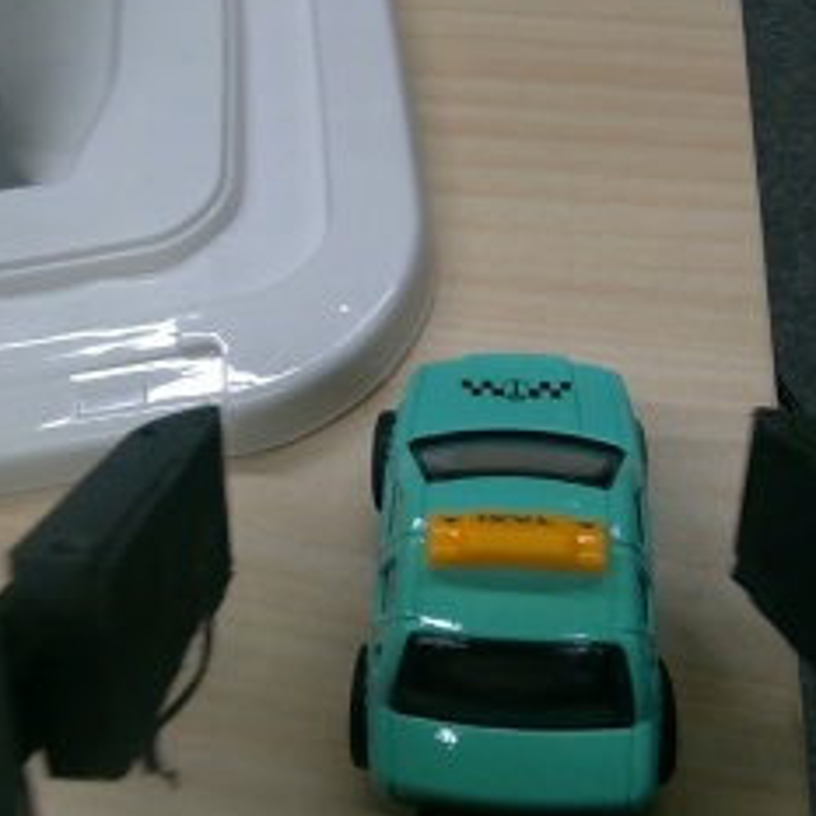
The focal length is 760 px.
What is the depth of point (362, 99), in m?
0.155
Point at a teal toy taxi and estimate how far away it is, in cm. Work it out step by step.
Location: (506, 590)
Endpoints: (376, 588), (653, 588)
Size in pixels = 653 - 376 = 277 px
Real size ≈ 3.3 cm
Distance = focal length × real size / size in pixels = 760 × 3.3 / 277 = 9.1 cm
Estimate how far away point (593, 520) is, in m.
0.090
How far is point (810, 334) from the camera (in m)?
0.851
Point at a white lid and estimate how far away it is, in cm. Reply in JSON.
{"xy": [113, 358], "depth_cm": 13.1}
